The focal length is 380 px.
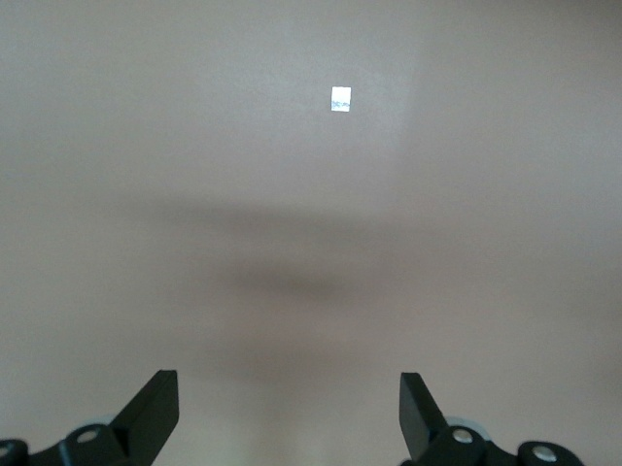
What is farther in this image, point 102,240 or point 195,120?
point 102,240

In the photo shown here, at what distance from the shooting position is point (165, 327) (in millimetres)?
567

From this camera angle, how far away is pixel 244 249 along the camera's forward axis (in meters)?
0.540

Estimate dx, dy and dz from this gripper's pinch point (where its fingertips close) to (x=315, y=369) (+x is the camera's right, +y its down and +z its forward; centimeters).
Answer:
(1.2, 14.7, 43.0)

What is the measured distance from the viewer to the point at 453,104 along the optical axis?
1.639 ft

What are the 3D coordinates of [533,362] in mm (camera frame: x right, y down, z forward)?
(356, 204, 606)

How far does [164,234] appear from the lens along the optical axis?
20.89 inches

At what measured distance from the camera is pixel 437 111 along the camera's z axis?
0.501m

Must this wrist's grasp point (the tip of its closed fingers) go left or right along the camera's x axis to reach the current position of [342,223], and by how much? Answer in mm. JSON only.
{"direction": "right", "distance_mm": 51}

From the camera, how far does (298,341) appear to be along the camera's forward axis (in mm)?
581

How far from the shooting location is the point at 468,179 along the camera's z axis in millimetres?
526

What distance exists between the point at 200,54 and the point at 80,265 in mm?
339

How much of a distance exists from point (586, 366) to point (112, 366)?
2.495ft

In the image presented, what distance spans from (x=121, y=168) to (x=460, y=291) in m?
0.516

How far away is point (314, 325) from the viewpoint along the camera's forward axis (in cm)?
57.5

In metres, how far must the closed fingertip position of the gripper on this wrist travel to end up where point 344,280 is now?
0.397

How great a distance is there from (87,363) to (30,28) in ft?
1.532

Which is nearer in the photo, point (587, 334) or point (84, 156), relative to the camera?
point (84, 156)

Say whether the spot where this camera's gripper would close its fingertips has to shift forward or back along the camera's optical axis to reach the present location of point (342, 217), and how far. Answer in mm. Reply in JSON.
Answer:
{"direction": "forward", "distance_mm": 370}

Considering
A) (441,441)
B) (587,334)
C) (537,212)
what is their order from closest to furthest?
(441,441)
(537,212)
(587,334)

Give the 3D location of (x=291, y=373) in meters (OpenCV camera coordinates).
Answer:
(-0.036, 0.215, 0.594)

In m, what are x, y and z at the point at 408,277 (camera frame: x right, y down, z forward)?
(0.141, 0.059, 0.560)

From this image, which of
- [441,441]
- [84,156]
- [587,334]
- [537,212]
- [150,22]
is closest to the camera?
[441,441]

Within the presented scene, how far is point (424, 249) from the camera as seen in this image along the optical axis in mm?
550

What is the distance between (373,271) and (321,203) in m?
0.128

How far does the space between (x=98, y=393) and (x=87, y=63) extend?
19.13 inches

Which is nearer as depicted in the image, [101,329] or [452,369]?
[101,329]
